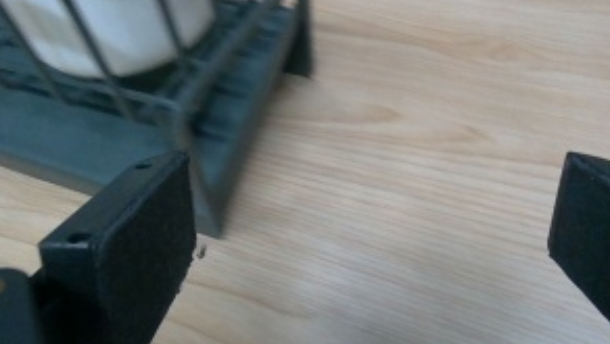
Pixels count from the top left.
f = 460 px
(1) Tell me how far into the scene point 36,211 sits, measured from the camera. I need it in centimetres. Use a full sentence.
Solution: Point 36,211 has a depth from the camera of 18.1 centimetres.
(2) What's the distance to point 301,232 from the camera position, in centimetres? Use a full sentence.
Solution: Point 301,232 is at a depth of 16.4 centimetres.
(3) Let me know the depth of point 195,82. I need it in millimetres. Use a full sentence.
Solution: In this image, the depth of point 195,82 is roughly 136 millimetres.
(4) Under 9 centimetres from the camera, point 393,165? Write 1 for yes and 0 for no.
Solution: 0
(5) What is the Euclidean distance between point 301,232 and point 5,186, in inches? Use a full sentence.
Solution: Point 5,186 lies at a distance from point 301,232 of about 4.9 inches.
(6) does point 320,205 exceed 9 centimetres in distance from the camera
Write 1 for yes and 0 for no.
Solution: 1
